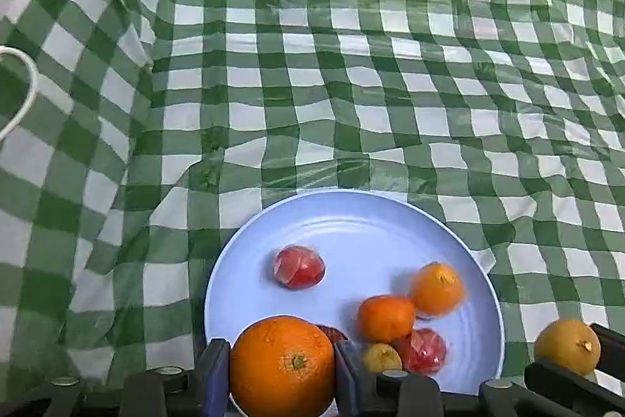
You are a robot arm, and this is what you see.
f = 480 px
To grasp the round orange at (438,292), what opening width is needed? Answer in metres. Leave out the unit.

0.036

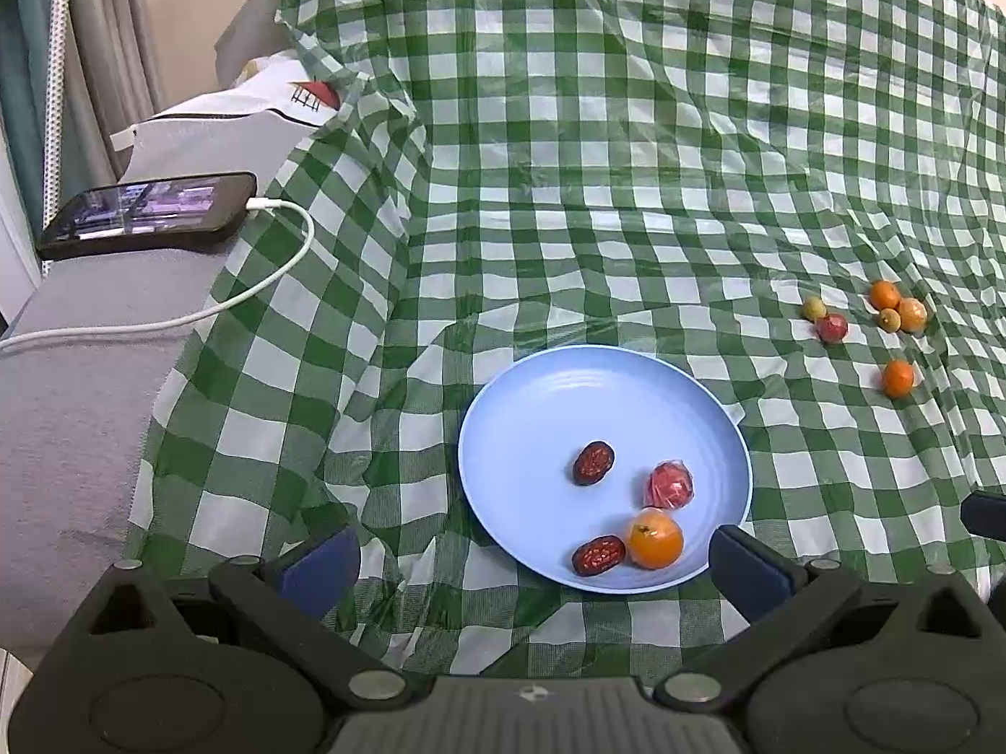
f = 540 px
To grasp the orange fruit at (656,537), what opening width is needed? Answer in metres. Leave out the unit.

0.034

